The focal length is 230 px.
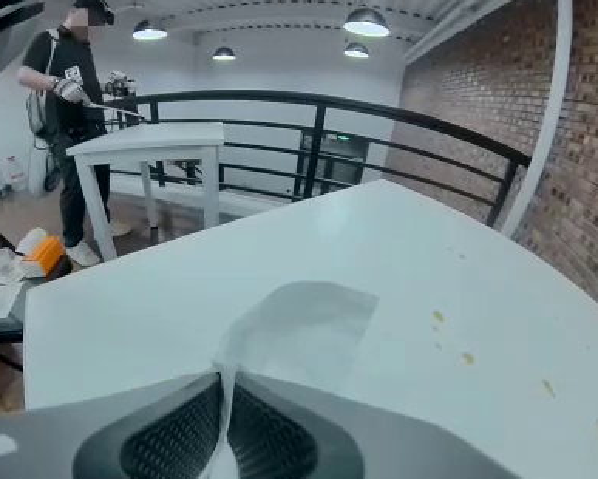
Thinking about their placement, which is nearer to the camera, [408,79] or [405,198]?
[405,198]

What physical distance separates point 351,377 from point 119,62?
5.735 m

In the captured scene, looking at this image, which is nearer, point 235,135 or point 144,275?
point 144,275

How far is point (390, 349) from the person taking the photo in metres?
0.142

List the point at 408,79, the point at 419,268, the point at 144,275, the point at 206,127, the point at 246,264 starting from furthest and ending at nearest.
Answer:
the point at 408,79
the point at 206,127
the point at 419,268
the point at 246,264
the point at 144,275

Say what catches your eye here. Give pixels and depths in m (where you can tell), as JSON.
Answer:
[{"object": "tissue", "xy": [303, 322], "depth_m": 0.143}, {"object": "table", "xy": [481, 397]}, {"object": "black railing", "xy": [385, 129], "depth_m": 5.565}, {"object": "person", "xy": [71, 50]}]

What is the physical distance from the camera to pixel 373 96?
5.268m

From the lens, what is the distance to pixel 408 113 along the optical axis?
139.5 cm

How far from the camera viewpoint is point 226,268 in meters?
0.176

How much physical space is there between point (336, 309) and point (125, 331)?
136 mm

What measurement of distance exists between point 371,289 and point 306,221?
11.4cm

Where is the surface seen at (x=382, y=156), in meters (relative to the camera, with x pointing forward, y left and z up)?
(6.185, -2.253, 2.150)

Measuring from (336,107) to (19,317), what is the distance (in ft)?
6.109

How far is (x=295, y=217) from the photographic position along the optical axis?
0.277m

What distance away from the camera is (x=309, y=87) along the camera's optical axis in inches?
199.20

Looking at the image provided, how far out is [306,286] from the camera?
160 millimetres

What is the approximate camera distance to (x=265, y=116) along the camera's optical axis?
16.316ft

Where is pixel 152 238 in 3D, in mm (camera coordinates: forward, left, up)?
(1455, 1052, 18)
